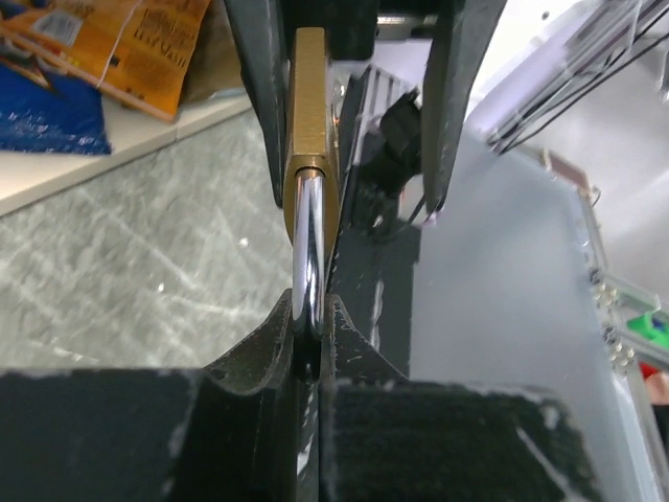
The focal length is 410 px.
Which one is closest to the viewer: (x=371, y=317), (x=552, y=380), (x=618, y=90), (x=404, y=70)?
(x=371, y=317)

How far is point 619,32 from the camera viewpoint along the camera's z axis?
0.621m

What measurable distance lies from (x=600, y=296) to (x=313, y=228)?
2.651 ft

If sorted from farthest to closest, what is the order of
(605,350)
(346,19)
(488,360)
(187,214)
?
(605,350) → (488,360) → (187,214) → (346,19)

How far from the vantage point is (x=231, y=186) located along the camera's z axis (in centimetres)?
49.9

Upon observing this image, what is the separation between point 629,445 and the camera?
591 millimetres

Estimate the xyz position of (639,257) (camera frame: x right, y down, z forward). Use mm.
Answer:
(892, 12, 1179)

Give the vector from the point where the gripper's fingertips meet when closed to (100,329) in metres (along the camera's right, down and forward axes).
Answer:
(-0.200, 0.050, 0.211)

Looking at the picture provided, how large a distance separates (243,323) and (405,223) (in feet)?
0.946

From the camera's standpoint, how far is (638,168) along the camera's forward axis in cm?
96.5

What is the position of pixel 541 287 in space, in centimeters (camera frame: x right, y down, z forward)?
(34.9, 5.6, 67.9)

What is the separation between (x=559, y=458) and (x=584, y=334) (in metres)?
0.761

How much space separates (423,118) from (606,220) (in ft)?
3.806

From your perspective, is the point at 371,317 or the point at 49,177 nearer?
the point at 49,177

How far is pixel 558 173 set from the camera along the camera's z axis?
91.5 cm

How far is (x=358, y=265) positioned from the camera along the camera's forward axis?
0.523 metres

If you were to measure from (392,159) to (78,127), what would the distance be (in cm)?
36.5

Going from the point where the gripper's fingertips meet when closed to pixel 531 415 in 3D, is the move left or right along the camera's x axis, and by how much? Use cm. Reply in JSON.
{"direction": "right", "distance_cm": 2.2}

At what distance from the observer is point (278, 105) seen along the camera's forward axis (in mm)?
137

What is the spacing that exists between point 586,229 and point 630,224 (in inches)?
14.45

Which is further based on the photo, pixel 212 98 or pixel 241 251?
pixel 212 98

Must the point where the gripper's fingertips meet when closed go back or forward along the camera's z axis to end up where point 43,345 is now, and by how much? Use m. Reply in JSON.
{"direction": "forward", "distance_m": 0.187}

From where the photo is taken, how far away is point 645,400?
0.659 meters

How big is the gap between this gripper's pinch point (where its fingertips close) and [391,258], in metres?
0.411

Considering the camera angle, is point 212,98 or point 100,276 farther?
point 212,98

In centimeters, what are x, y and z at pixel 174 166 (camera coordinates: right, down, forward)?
(-18.6, -10.1, 47.6)

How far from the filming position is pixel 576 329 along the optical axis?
0.665 metres
